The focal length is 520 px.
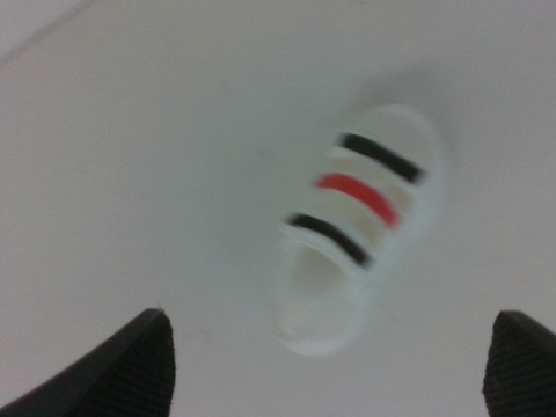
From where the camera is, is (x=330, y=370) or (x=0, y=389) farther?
(x=0, y=389)

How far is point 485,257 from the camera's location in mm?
232

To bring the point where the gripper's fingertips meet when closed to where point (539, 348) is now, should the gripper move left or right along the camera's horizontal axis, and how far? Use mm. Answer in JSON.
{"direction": "right", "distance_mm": 37}

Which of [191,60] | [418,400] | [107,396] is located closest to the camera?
[107,396]

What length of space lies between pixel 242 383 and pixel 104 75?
19.9 centimetres

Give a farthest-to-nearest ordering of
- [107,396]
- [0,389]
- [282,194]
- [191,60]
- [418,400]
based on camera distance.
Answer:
[0,389] > [191,60] > [282,194] > [418,400] > [107,396]

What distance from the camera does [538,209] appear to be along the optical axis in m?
0.225

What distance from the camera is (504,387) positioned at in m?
0.108

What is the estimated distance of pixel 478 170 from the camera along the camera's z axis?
23.6 cm

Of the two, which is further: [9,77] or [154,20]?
[9,77]

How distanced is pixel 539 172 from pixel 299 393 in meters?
0.154

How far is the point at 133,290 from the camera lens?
0.305 meters

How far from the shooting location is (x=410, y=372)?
0.792 feet

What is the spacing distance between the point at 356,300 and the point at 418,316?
30mm

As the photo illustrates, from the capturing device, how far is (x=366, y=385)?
0.816 feet

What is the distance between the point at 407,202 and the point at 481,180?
44mm

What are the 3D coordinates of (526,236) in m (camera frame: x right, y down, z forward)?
(0.108, 0.012, 0.226)

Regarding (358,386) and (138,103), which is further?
(138,103)

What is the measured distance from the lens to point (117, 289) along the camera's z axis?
30.9 cm

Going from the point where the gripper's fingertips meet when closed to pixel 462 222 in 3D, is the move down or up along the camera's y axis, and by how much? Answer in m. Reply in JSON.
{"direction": "up", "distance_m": 0.026}

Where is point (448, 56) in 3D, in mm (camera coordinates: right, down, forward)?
(80, -71, 244)

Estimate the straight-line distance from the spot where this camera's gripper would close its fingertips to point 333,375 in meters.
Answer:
0.146

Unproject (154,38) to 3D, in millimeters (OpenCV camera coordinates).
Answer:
(-72, -99, 310)

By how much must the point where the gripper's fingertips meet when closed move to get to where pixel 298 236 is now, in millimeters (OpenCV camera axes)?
(-3, -21, 97)

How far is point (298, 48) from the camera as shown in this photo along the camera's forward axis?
0.899 feet

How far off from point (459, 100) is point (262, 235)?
118 millimetres

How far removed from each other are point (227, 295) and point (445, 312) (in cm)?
11.2
